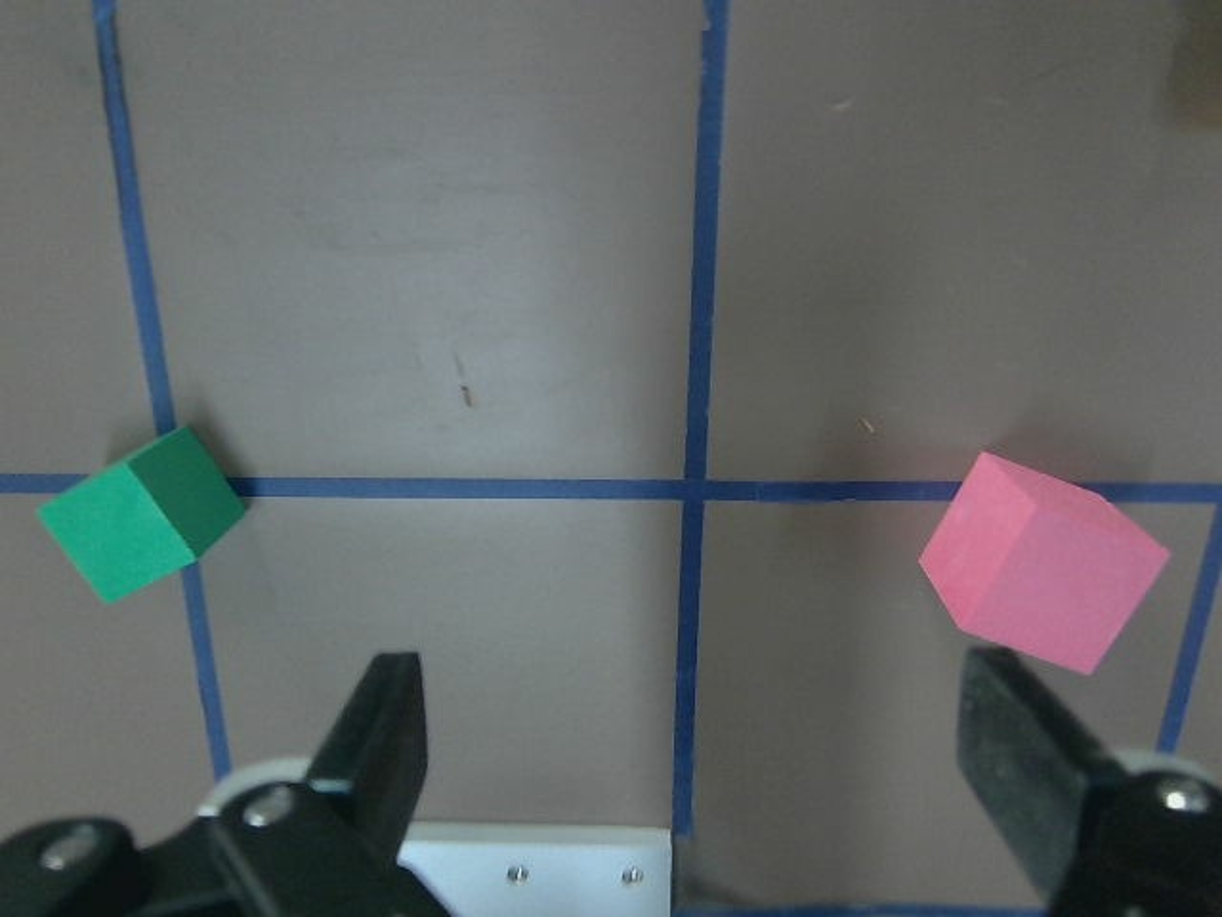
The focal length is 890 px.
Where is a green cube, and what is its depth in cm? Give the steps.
Position in the image: (146, 516)
Opposite edges: (114, 463), (174, 569)
Span in the image = √((174 − 114)² + (569 − 463)²) = 122 px
Physical span ≈ 4.9 cm
Distance from the camera = focal length × physical span ÷ span in the image = 890 × 4.9 ÷ 122 = 35.7 cm
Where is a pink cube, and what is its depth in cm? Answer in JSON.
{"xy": [1037, 564], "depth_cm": 34.7}
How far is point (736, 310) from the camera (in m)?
0.379
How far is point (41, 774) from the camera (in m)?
0.470
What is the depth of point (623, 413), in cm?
39.6
